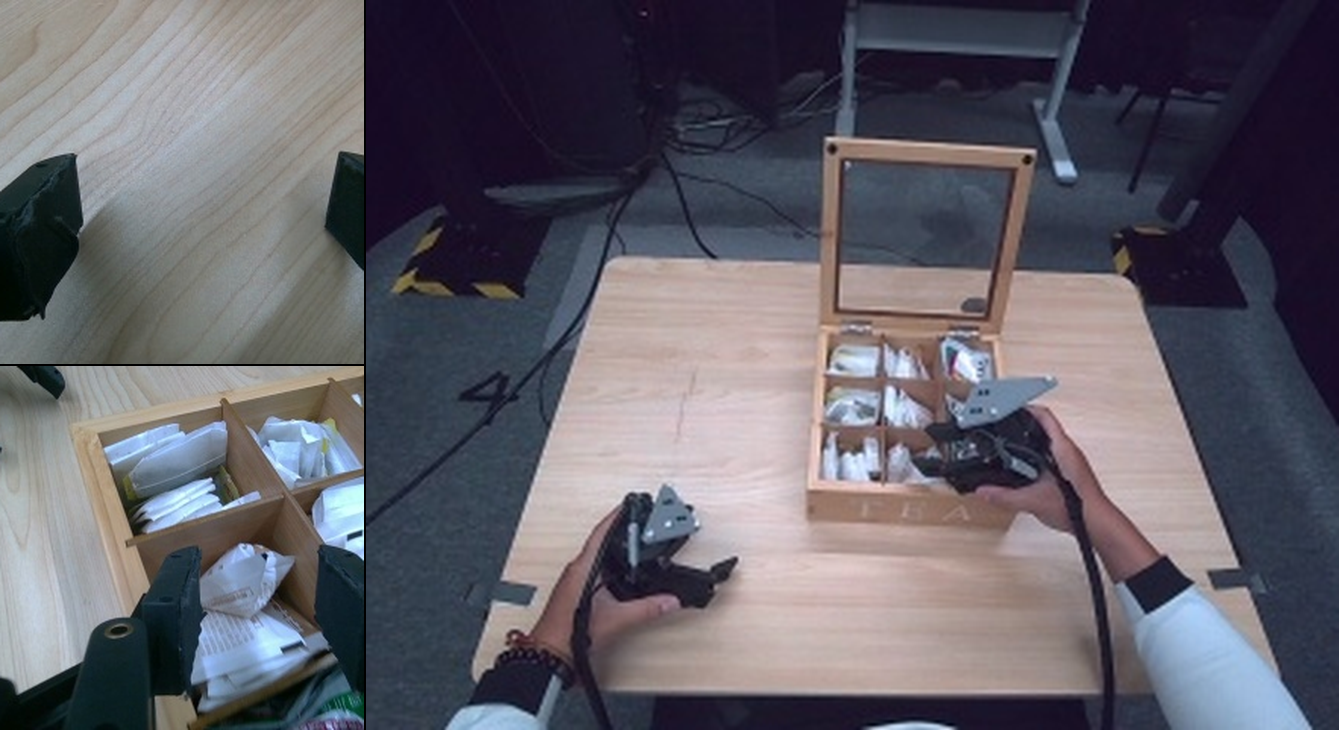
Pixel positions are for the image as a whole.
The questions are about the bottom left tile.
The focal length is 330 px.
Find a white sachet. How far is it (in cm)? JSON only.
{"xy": [245, 577], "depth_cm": 13.8}
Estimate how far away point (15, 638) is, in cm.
18.0
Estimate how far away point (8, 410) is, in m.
0.274
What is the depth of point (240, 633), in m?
0.142
